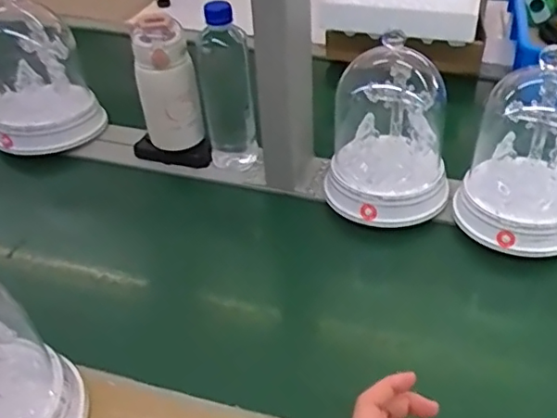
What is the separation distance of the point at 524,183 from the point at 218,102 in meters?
0.395

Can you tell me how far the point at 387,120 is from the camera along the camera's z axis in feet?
2.348

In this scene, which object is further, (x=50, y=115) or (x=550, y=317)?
(x=50, y=115)

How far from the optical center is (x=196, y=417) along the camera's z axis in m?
0.501

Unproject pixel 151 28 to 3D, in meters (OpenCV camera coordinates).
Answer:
(-0.145, -0.208, 0.684)

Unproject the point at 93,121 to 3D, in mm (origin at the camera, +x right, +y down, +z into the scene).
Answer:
(-261, -123, 847)

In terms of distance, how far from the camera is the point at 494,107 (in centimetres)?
60.2

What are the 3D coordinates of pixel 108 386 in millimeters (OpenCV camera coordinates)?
(-152, 161, 537)

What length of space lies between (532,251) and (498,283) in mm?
98

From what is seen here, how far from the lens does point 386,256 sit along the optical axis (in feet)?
2.565

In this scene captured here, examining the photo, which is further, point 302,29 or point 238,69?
point 238,69

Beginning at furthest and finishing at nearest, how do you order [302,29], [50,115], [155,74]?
[50,115] → [155,74] → [302,29]

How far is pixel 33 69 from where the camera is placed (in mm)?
836

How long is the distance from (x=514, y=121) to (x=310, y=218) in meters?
0.290

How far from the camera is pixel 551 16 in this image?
3.494 ft

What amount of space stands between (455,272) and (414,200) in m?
0.133

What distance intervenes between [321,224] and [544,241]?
0.974 ft

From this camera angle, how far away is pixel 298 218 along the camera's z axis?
804mm

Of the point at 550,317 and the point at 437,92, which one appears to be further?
the point at 550,317

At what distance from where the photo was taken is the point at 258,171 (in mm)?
775

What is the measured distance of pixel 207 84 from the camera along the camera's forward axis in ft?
2.486

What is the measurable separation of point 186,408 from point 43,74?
1.872 ft

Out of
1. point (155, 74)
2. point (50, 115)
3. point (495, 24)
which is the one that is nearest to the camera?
point (155, 74)
